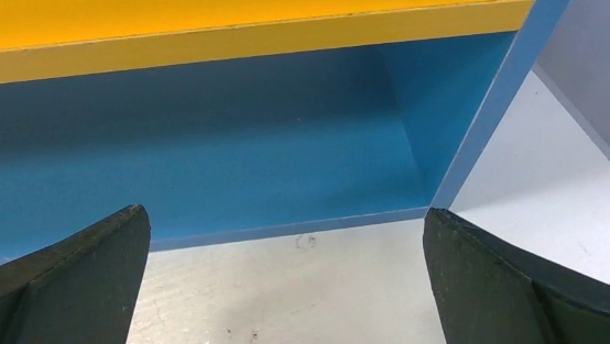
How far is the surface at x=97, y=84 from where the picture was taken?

about 11.4 inches

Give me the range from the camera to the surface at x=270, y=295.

about 9.2 inches

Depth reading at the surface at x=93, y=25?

about 4.9 inches

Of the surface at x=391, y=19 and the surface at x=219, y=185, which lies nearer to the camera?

the surface at x=391, y=19

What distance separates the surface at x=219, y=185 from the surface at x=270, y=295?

about 2.5 inches

